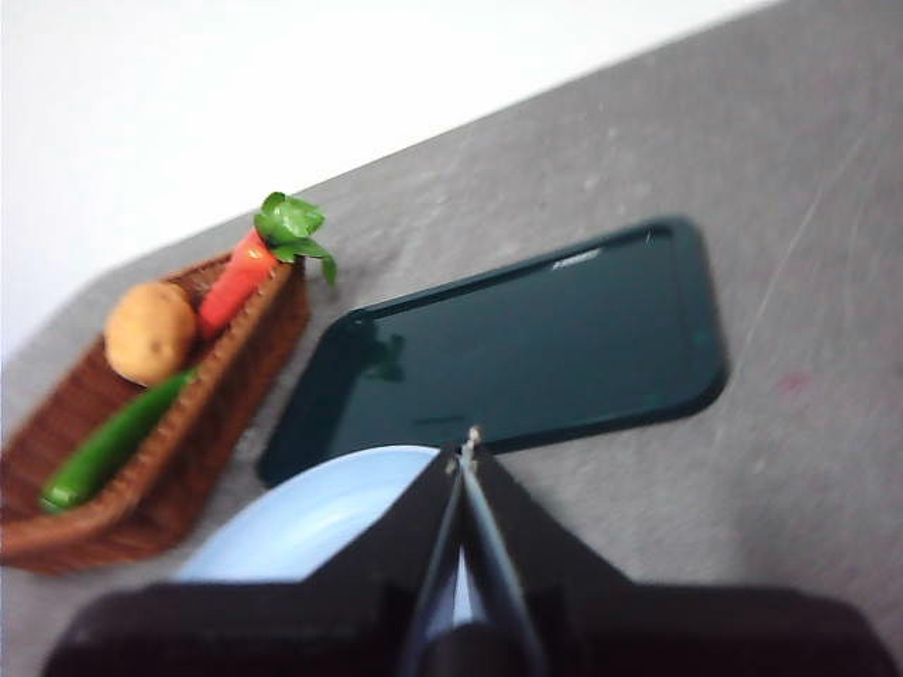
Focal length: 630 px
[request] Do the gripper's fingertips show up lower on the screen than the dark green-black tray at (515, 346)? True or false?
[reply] True
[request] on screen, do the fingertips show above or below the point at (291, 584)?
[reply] Above
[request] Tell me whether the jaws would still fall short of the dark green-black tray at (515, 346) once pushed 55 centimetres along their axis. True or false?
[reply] False
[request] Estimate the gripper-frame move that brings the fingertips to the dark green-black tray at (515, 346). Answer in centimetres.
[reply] Right by 3.1 centimetres, down by 6.4 centimetres, forward by 22.1 centimetres
